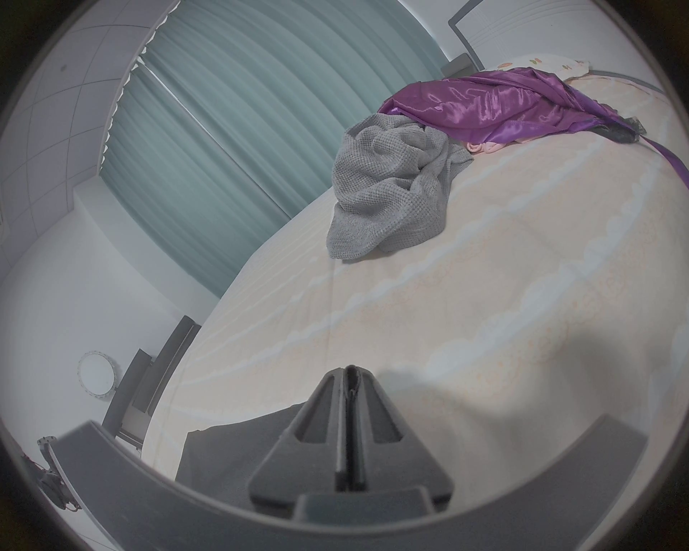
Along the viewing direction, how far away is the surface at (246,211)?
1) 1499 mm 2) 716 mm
1
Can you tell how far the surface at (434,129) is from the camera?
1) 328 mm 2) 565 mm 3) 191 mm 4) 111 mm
3
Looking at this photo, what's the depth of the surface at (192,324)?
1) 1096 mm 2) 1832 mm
2
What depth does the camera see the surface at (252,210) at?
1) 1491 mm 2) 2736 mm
1
